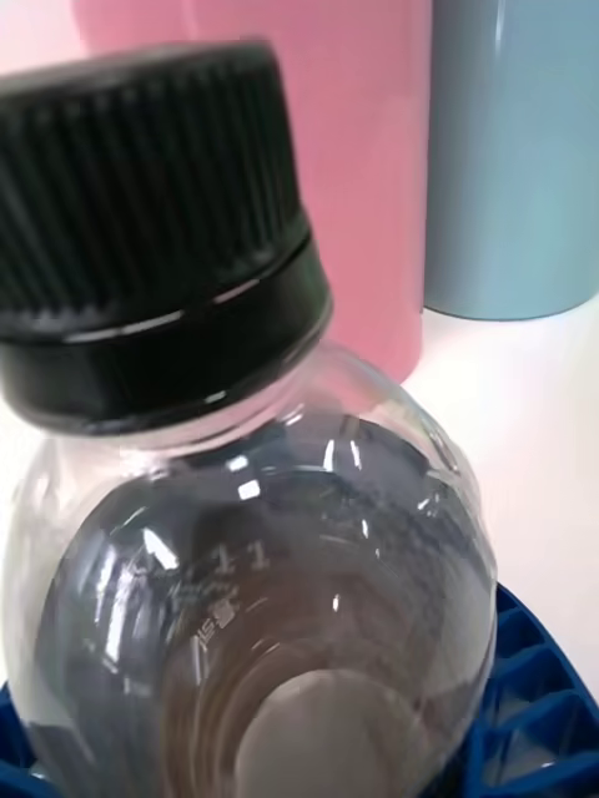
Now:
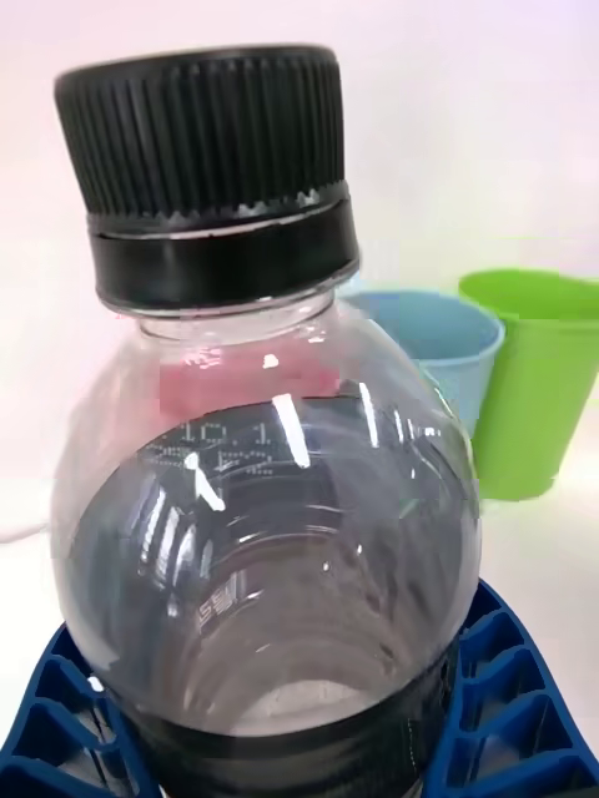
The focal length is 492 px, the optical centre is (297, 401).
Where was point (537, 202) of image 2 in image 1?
out of view
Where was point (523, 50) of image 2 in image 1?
out of view
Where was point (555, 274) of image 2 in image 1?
out of view
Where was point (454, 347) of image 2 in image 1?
out of view
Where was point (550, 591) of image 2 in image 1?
out of view
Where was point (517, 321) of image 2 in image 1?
out of view
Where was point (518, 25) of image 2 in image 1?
out of view
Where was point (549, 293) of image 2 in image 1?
out of view
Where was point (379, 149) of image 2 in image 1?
out of view
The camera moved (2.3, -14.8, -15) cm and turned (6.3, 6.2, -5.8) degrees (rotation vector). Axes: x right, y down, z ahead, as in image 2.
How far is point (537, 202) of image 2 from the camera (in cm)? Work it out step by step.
In image 1: out of view, so can't triangulate
Estimated depth: about 61.5 cm
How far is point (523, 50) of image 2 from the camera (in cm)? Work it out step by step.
In image 1: out of view, so can't triangulate
Estimated depth: about 52.0 cm
